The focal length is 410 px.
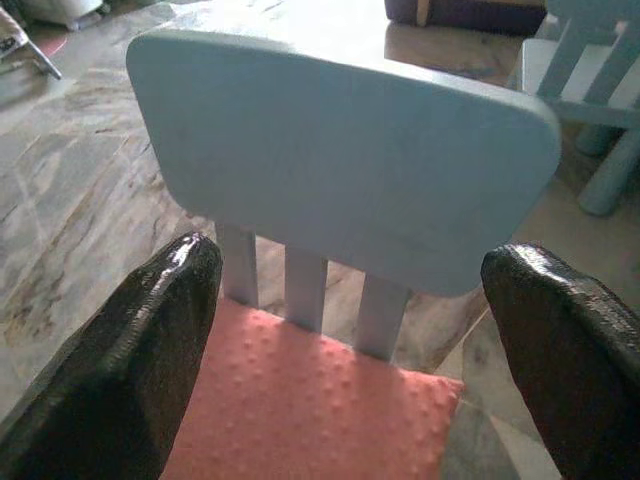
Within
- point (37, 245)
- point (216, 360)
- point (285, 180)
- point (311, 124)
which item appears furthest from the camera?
point (37, 245)

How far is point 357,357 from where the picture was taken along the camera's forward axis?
1.450 ft

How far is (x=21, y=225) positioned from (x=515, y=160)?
124.1cm

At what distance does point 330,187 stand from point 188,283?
28.4cm

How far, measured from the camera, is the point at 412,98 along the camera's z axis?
284mm

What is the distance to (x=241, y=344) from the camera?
1.465ft

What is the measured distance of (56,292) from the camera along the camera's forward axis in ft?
3.121

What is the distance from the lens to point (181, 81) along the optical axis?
35.6 cm

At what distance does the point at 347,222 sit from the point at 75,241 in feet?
3.097

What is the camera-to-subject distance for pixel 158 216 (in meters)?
1.083

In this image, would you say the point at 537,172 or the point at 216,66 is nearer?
the point at 537,172

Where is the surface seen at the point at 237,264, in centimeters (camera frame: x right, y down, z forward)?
(-10.3, 3.3, 48.9)

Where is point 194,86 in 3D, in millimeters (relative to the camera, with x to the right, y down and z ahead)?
(-112, -132, 353)

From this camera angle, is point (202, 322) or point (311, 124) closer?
point (202, 322)

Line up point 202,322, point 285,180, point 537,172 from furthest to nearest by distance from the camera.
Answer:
point 285,180 → point 537,172 → point 202,322

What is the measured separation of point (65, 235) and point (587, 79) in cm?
129.5

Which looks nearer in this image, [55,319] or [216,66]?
[216,66]

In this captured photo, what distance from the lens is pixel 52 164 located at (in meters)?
1.235

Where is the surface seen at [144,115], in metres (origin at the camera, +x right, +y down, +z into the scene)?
(-0.175, -0.120, 0.395)

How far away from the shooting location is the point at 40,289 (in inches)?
37.75

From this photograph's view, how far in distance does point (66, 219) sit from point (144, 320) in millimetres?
1224

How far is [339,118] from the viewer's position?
31.5 centimetres

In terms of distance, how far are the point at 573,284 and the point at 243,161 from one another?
33.8 cm
